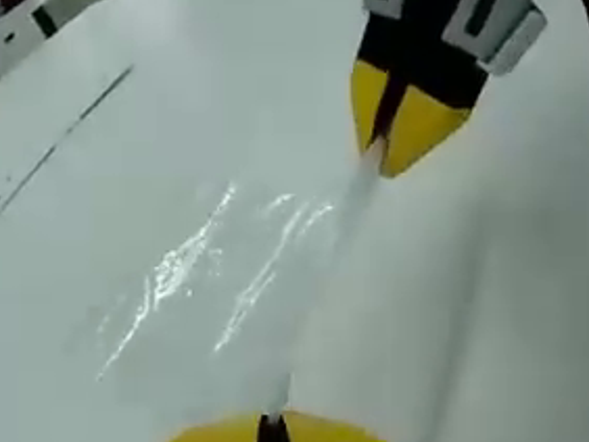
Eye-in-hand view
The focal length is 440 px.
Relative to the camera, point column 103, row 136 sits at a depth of 47 centimeters.
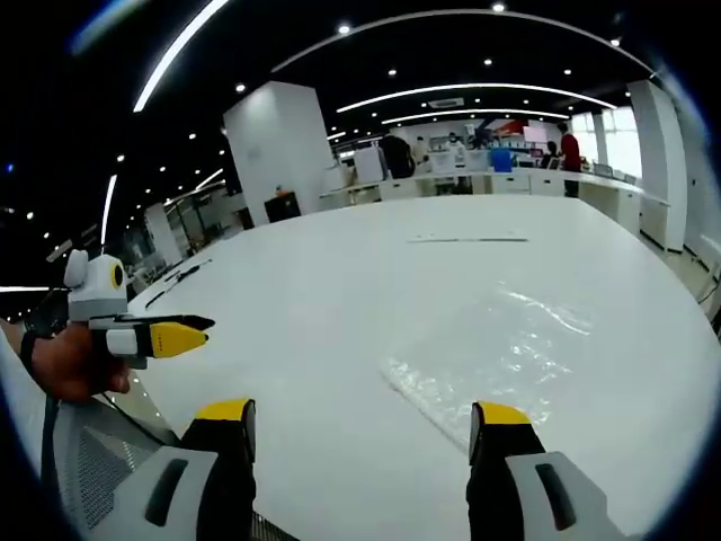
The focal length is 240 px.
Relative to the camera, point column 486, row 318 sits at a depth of 27 centimeters.
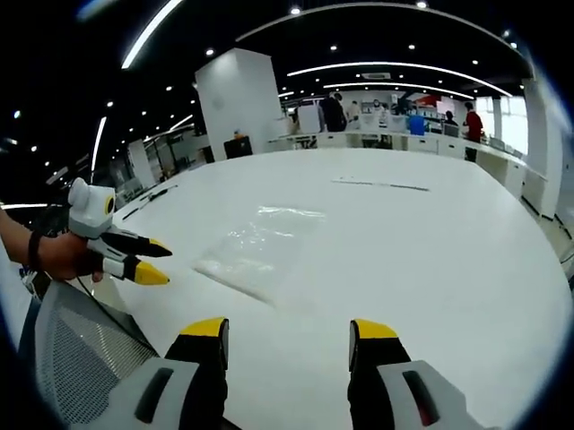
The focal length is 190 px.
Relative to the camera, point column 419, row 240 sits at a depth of 26 centimeters.
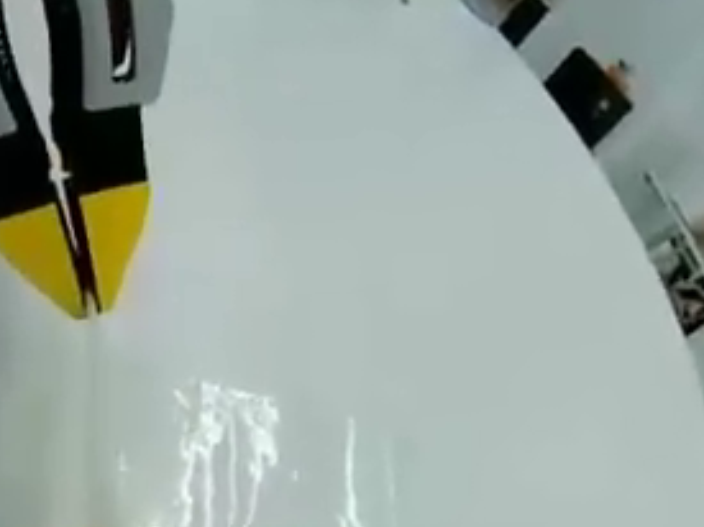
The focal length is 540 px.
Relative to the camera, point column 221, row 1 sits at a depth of 50 centimeters.
